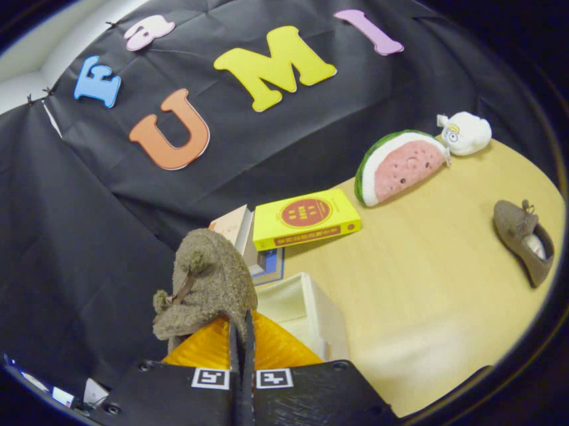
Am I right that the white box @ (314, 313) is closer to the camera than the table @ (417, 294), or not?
Yes.

